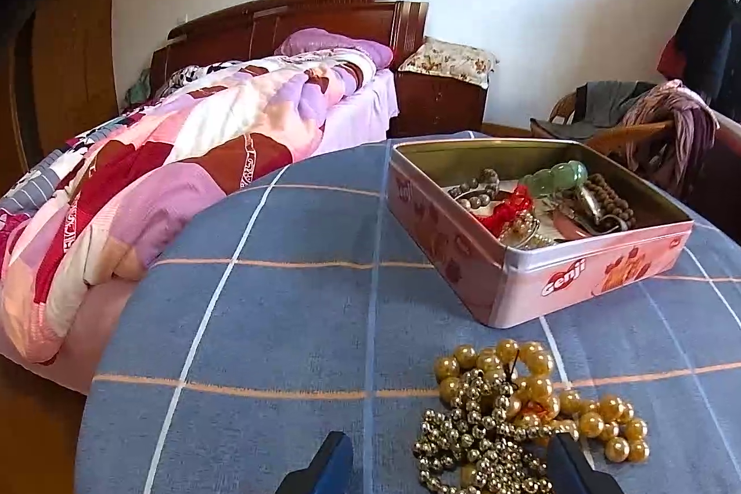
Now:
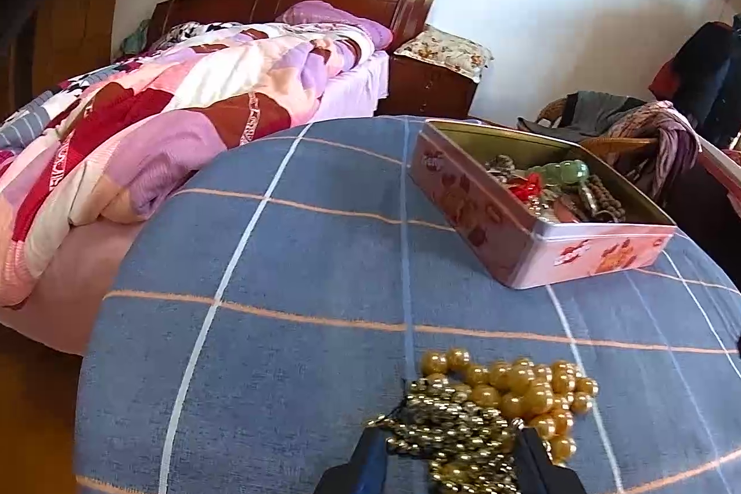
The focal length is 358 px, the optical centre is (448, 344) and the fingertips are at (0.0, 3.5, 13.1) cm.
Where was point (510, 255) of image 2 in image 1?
[486, 292]
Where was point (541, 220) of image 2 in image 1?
[514, 249]
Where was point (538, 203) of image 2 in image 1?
[530, 218]
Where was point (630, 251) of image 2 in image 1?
[642, 259]
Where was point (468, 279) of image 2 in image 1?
[444, 325]
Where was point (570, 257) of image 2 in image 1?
[562, 283]
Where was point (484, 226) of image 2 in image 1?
[457, 260]
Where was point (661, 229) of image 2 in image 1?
[677, 227]
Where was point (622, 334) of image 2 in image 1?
[633, 363]
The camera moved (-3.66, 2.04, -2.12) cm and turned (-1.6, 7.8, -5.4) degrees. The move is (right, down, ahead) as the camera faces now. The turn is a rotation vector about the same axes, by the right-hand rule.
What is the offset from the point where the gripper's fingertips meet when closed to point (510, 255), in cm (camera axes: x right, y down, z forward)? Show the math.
Same point in image 1: (486, 292)
Lens distortion: small
With the camera's turn undone = (486, 292) rotated by (1.6, -7.8, 5.4) degrees = (442, 284)
Shift in x = 442 - 510 = -68 px
Pixels from centre = 442 - 448 = -6 px
Depth = (focal length × move right - pixels from centre × move ahead) / shift = (358 × (-3.66) - (-6) × (-2.12)) / (-68) = (-1310.28 - 12.72) / (-68) = -1323 / (-68) = 19.5 cm
Right of the camera ≈ 3.5 cm
Down from the camera ≈ -5.0 cm
Offset = (right, down, depth) - fingertips = (3.5, -5.0, 19.5) - (0.0, 3.5, 13.1) = (3.5, -8.5, 6.4) cm
Between the fingers? no
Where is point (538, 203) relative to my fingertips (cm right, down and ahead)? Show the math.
Same point in image 1: (530, 218)
Lens distortion: small
With the camera's turn undone = (530, 218) rotated by (1.6, -7.8, 5.4) degrees = (492, 216)
Shift in x = 492 - 538 = -46 px
Pixels from centre = 492 - 448 = 44 px
Depth = (focal length × move right - pixels from centre × move ahead) / shift = (358 × (-3.66) - 44 × (-2.12)) / (-46) = (-1310.28 - (-93.28)) / (-46) = -1217 / (-46) = 26.5 cm
Right of the camera ≈ 7.2 cm
Down from the camera ≈ -11.4 cm
Offset = (right, down, depth) - fingertips = (7.2, -11.4, 26.5) - (0.0, 3.5, 13.1) = (7.2, -14.9, 13.4) cm
Between the fingers? no
